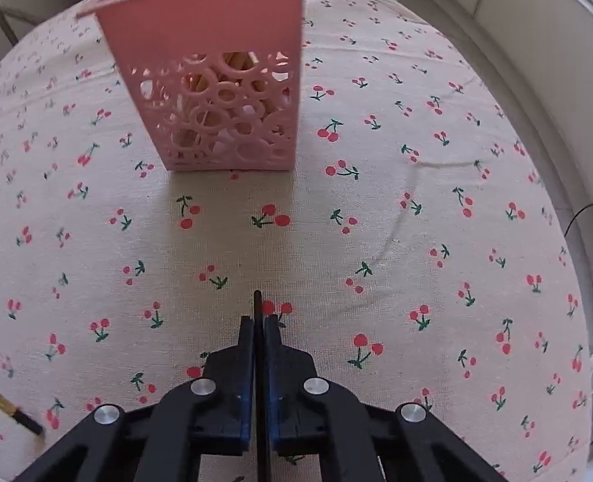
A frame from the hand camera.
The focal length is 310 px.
Operator: Pixel (138,437): more than 10 cm from the lens or not? Answer yes or no.
Robot: No
Operator: Checking: how far is pixel (16,357) from my camera right now? (Unit: cm)
Robot: About 11 cm from the camera.
Operator: i need the depth for pixel (38,428)
(Unit: cm)
Robot: It's 9 cm away.
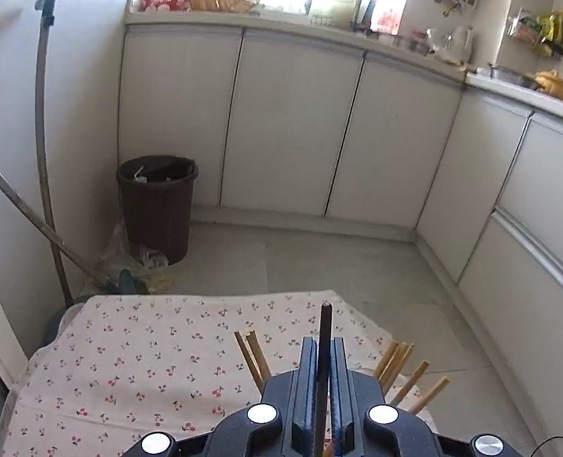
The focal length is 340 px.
Operator: Pixel (296,15): more than 300 cm from the lens or not? Answer yes or no.
Robot: No
Operator: Checking: how far is pixel (246,254) from my camera right now? (Unit: cm)
Robot: About 118 cm from the camera.
Operator: i need the depth for pixel (507,285)
(Unit: cm)
Robot: It's 79 cm away.
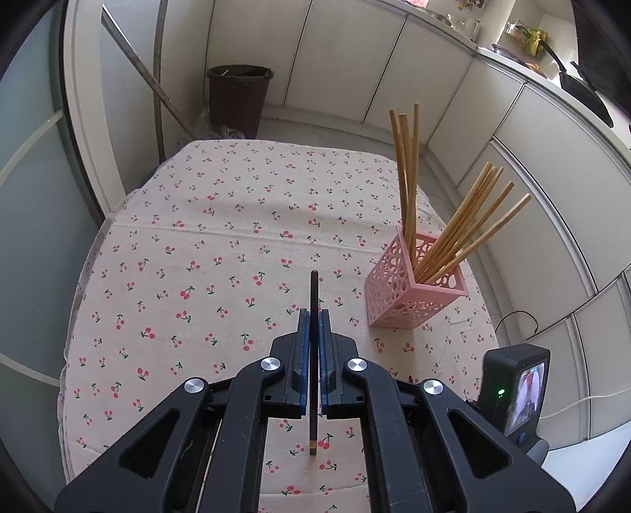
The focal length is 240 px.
Operator: Pixel (301,147): more than 100 cm from the lens or not? Answer yes or no.
Robot: No
Operator: Checking: how far is pixel (378,131) from my camera right now? (Unit: cm)
Robot: About 114 cm from the camera.
Operator: i need the depth for pixel (471,173)
(Unit: cm)
Robot: It's 86 cm away.
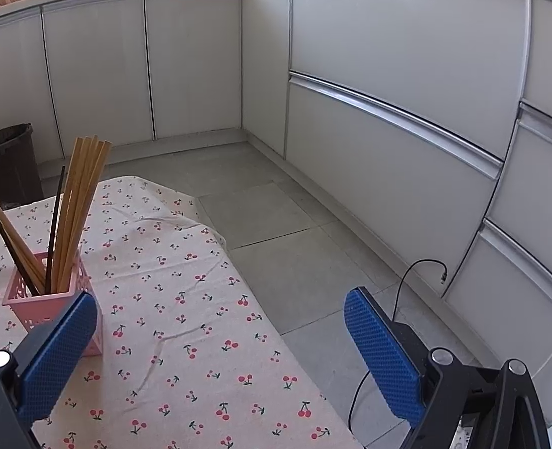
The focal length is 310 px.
Operator: Pixel (167,115): more than 160 cm from the lens or not? Answer yes or no.
Robot: No
Operator: Checking: how far is pixel (297,368) from my camera right now? (Unit: cm)
Robot: About 30 cm from the camera.
Operator: i need the depth for pixel (383,217)
(Unit: cm)
Robot: It's 75 cm away.
